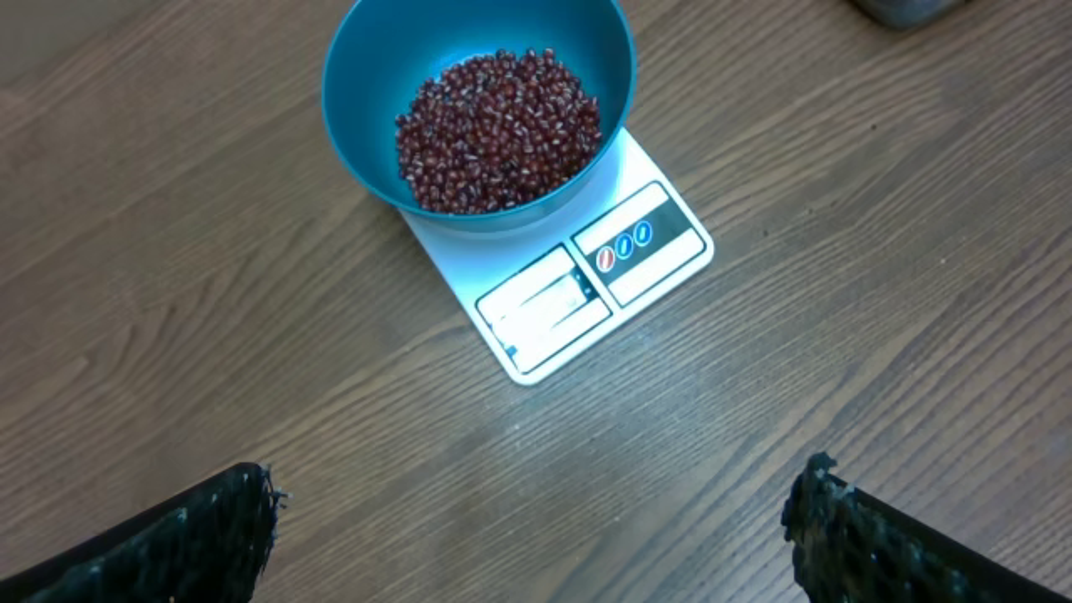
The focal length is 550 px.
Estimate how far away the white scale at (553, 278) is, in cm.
35.2
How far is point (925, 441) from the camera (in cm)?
31.7
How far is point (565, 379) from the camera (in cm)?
34.5
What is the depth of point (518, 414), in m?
0.343
